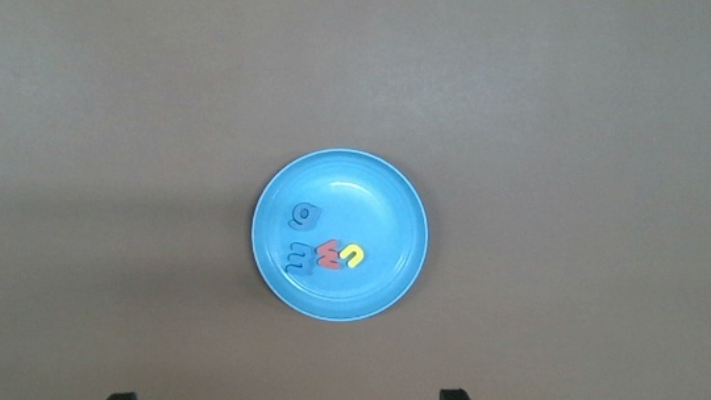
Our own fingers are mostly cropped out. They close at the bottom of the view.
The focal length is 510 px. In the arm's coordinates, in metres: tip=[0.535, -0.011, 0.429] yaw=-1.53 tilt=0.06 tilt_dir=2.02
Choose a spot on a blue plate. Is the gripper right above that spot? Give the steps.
Blue plate: at (340, 217)
Where the gripper would land: (330, 213)
Gap right in the picture ≈ 0.012 m
Gap up in the picture ≈ -0.004 m
Picture right, in the arm's axes = (cos(yaw), sin(yaw)) = (cos(-1.53), sin(-1.53)) = (0.041, -0.999)
Picture up, in the arm's axes = (-sin(yaw), cos(yaw)) = (0.999, 0.041)
Move = gap right × picture right + gap up × picture up = 0.012 × (0.041, -0.999) + (-0.004) × (0.999, 0.041) = (-0.004, -0.012) m
New position = tip + move = (0.535, -0.011) + (-0.004, -0.012) = (0.531, -0.023) m
Distance to move = √((-0.004)² + (-0.012)²) = 0.013 m
Lined up (within 0.02 m)? 0.013 < 0.02, so yes
